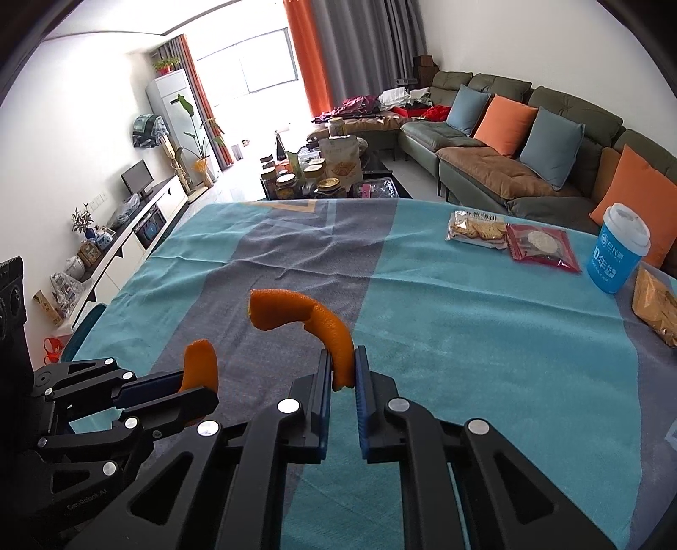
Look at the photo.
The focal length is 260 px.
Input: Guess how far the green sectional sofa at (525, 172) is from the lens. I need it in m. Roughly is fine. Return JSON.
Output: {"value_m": 0.97}
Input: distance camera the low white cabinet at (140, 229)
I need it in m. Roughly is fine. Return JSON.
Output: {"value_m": 1.67}
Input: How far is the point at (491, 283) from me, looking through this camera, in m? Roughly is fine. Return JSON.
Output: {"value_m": 0.19}
